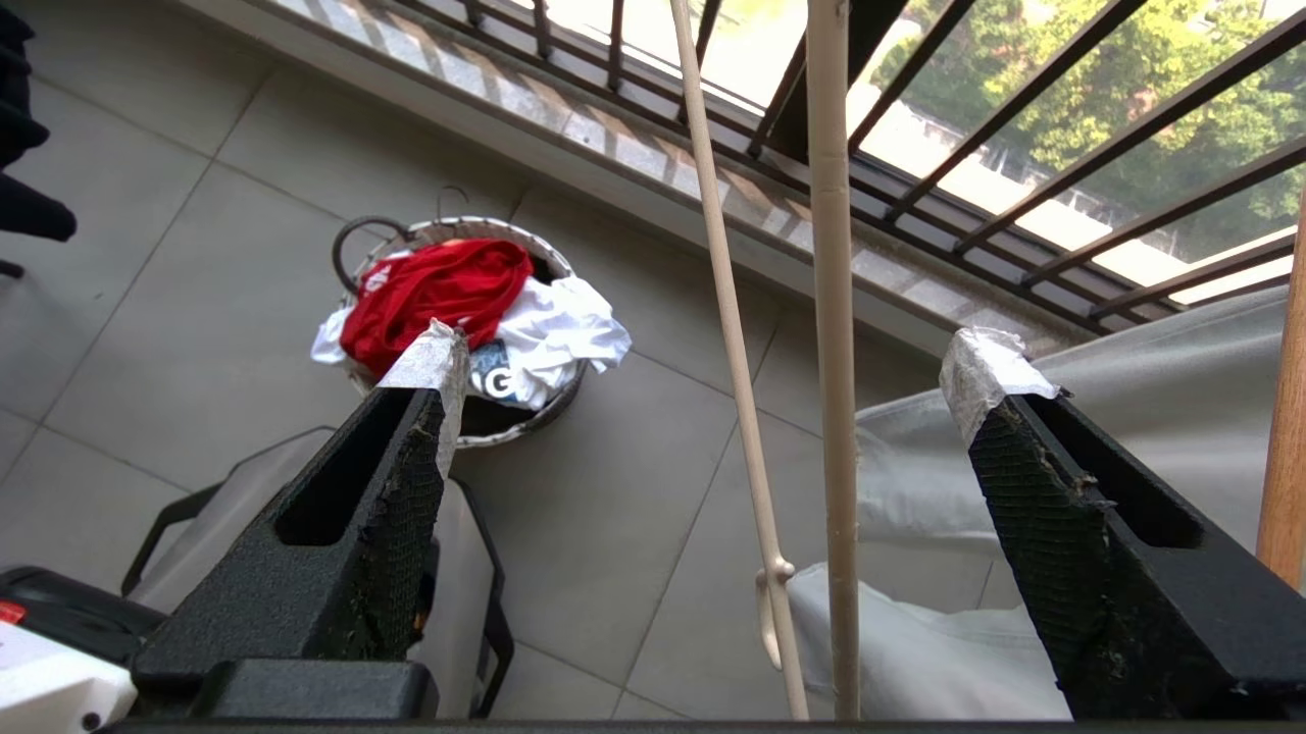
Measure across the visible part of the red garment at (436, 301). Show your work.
True size ~ 27.4 cm
Endpoints: (341, 330), (528, 275)
Size in pixels = sqrt((528 - 341)**2 + (330 - 275)**2) = 195 px
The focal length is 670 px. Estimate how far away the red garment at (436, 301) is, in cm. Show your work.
Distance from the camera = focal length * true size / size in pixels = 670 * 27.4 / 195 = 94.1 cm
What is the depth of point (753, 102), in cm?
111.0
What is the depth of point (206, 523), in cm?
102.8
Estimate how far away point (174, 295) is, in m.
1.323
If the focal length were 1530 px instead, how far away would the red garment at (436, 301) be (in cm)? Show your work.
Distance from the camera = focal length * true size / size in pixels = 1530 * 27.4 / 195 = 215.0 cm
